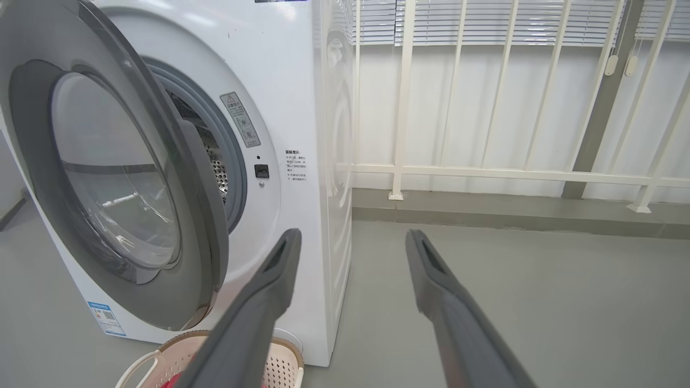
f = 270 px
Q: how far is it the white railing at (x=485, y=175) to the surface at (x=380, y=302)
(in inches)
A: 35 inches
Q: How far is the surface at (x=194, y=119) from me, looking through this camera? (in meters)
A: 0.41 meters
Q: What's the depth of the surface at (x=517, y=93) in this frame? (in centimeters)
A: 118 centimeters
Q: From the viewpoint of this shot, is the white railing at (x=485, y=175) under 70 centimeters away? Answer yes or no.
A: no
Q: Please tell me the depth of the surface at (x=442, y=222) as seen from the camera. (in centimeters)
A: 127 centimeters
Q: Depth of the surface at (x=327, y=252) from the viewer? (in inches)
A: 19 inches
